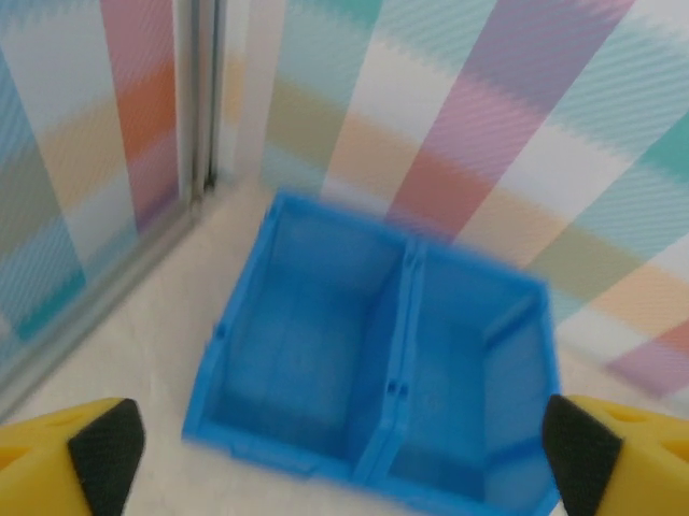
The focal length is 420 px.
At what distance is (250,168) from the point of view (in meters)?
0.561

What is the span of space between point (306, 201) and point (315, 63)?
0.460 ft

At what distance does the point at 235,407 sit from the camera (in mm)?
397

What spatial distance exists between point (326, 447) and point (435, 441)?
0.114 metres

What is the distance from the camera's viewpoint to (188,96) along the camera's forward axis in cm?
47.9

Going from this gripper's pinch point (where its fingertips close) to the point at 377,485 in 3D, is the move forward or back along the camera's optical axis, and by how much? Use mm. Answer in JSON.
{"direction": "forward", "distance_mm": 247}

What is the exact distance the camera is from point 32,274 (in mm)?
393

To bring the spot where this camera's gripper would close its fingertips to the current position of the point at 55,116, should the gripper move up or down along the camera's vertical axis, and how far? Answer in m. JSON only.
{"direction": "up", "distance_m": 0.148}

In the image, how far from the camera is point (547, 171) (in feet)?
1.346

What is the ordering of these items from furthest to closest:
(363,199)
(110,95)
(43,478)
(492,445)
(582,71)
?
(363,199), (492,445), (110,95), (582,71), (43,478)

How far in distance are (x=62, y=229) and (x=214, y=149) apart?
0.725 ft

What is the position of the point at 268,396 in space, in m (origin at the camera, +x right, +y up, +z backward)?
(-0.068, -0.134, -0.412)

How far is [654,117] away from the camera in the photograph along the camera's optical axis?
1.133ft

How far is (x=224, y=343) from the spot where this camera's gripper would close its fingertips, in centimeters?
24.4

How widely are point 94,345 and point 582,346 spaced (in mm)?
574

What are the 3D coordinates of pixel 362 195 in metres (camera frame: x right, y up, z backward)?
(0.030, 0.079, -0.520)

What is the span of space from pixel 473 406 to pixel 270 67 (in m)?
0.428

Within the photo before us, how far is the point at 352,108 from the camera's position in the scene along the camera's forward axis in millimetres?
444

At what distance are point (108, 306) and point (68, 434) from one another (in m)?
0.427

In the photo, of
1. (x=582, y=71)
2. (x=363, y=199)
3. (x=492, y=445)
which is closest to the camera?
(x=582, y=71)

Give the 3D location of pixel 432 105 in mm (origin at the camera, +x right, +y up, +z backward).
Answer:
(92, 150, -411)

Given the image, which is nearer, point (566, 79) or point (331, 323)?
point (566, 79)

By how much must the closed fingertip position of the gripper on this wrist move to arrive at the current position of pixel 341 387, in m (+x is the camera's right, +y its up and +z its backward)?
(0.003, -0.097, -0.344)

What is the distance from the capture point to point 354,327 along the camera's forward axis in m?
0.483

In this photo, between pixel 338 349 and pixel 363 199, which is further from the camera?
pixel 363 199

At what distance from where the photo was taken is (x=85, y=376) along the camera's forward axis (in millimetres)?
383

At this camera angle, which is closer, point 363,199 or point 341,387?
point 341,387
